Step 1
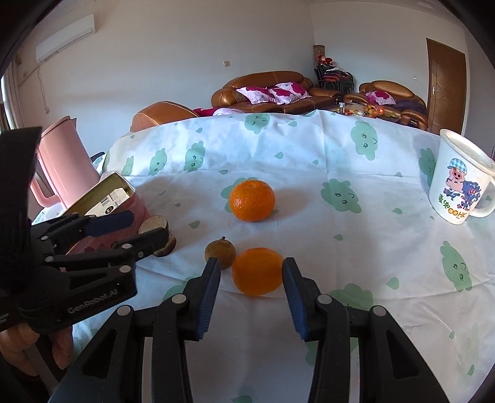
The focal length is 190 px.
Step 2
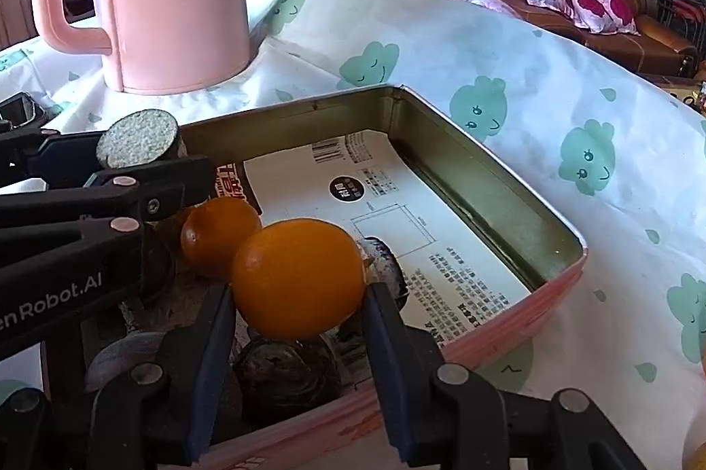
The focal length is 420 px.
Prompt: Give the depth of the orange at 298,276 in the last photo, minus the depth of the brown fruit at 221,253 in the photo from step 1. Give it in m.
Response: -0.041 metres

